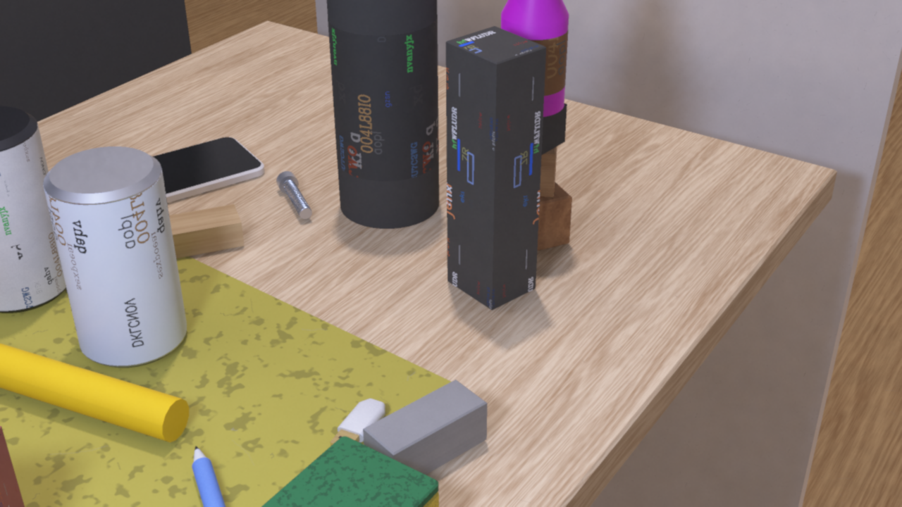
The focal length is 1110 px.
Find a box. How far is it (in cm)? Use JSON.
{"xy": [493, 163], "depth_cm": 67.4}
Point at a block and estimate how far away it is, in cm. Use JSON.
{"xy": [206, 231], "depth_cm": 78.3}
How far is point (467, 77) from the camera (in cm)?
66.4
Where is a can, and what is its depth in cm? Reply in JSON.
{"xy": [117, 255], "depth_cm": 63.4}
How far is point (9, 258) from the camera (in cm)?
70.5
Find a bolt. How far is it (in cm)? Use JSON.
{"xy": [294, 193], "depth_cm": 84.2}
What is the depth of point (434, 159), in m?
0.816
